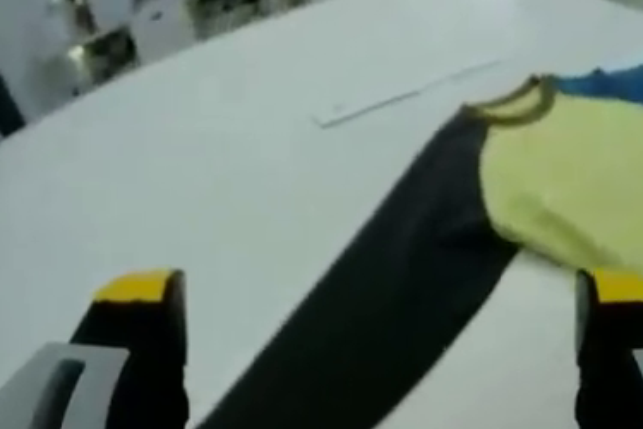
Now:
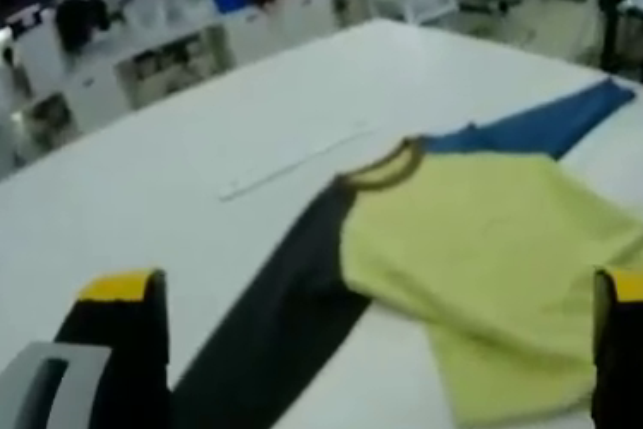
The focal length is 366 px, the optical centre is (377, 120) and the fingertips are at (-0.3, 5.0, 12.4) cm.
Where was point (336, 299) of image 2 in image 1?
[478, 240]
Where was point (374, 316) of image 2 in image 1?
[522, 262]
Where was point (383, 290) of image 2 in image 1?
[531, 232]
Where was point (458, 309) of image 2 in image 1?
[616, 259]
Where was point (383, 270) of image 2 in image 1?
[530, 209]
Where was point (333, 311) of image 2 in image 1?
[475, 254]
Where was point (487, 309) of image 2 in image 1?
out of view
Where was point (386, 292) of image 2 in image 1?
[535, 234]
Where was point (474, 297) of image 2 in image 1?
[630, 248]
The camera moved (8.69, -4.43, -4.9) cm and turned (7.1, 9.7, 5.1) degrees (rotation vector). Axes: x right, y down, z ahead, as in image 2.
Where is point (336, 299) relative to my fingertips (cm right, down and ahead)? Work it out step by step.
Same point in image 1: (478, 240)
Lens distortion: too large to triangulate
Estimated depth ≈ 32.8 cm
Right of the camera ≈ -4.0 cm
Down from the camera ≈ 17.7 cm
Offset = (right, down, depth) - fingertips = (-4.0, 17.7, 32.8) - (-0.3, 5.0, 12.4) = (-3.7, 12.7, 20.4) cm
Between the fingers? no
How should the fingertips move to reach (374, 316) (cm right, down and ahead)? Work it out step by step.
Same point in image 1: (522, 262)
Lens distortion: too large to triangulate
Estimated depth ≈ 30.9 cm
Right of the camera ≈ -0.3 cm
Down from the camera ≈ 18.5 cm
Offset = (right, down, depth) - fingertips = (-0.3, 18.5, 30.9) - (-0.3, 5.0, 12.4) = (0.0, 13.5, 18.5) cm
Between the fingers? no
